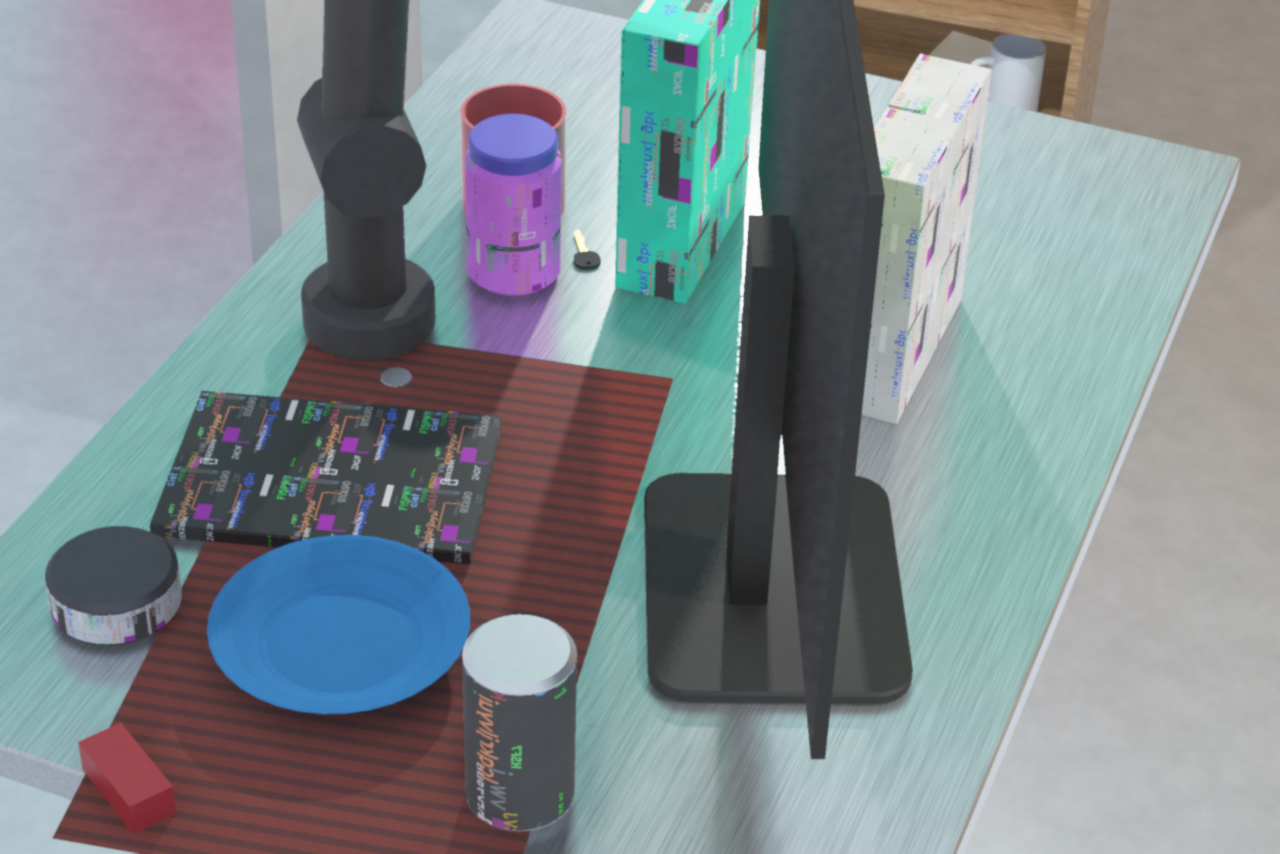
- the plate at pixel (338, 624) z-depth: 1.63 m
- camera-nearest of the monitor at pixel (802, 398) and the jar at pixel (513, 204): The monitor
- point (1267, 230) rearward offset from point (383, 290): 1.85 m
